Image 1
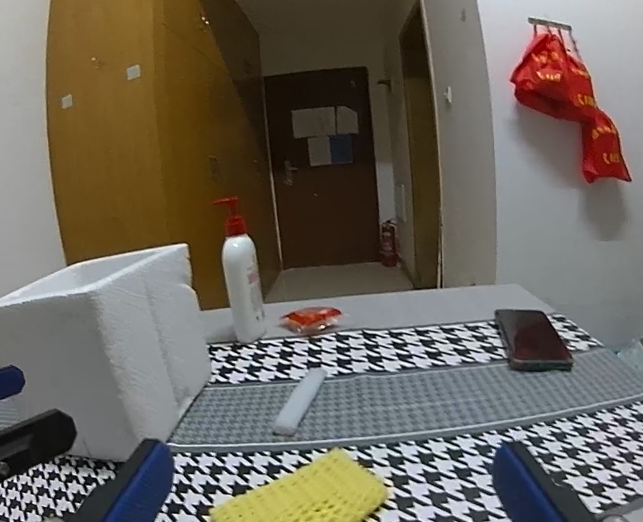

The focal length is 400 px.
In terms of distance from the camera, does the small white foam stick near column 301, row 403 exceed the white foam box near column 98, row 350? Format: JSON {"answer": true}
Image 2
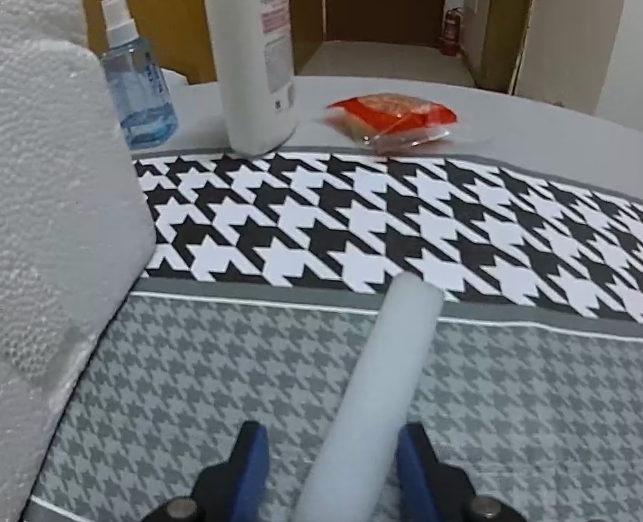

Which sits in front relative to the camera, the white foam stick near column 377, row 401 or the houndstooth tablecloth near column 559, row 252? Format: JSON {"answer": "white foam stick"}
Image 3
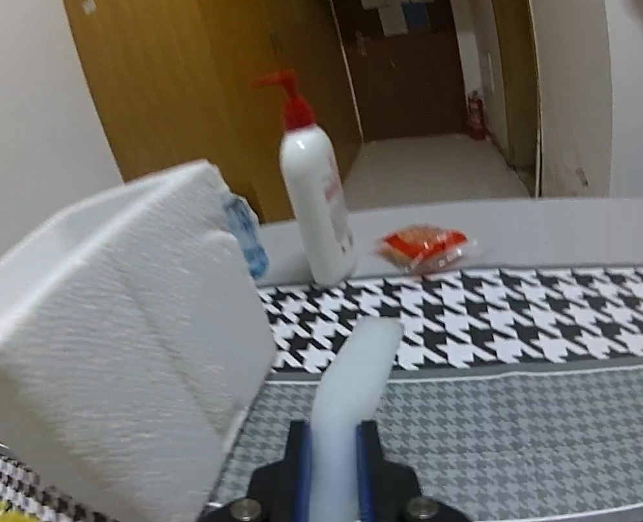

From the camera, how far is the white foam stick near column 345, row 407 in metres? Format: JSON {"answer_m": 0.127}
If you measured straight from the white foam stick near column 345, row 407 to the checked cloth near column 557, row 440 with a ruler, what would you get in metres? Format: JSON {"answer_m": 0.150}
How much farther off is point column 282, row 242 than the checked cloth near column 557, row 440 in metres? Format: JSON {"answer_m": 0.304}
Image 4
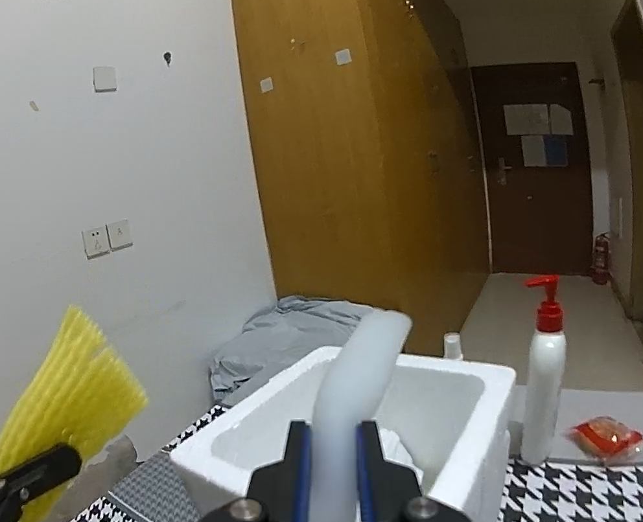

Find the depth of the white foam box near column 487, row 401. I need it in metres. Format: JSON {"answer_m": 0.217}
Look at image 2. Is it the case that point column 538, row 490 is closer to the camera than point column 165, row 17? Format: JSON {"answer": true}
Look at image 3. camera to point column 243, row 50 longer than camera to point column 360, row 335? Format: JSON {"answer": true}
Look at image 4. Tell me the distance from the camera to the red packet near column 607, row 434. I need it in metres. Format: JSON {"answer_m": 0.317}
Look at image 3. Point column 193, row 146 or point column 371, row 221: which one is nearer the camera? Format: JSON {"answer": "point column 371, row 221"}
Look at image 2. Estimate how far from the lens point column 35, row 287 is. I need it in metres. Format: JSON {"answer_m": 0.113}
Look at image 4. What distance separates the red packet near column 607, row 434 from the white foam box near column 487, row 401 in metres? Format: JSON {"answer_m": 0.248}
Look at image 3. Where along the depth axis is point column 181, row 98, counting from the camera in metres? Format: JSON {"answer_m": 1.332}
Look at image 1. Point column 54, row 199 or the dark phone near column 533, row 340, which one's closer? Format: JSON {"answer": "dark phone near column 533, row 340"}
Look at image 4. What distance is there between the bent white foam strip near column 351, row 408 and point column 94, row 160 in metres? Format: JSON {"answer_m": 1.230}
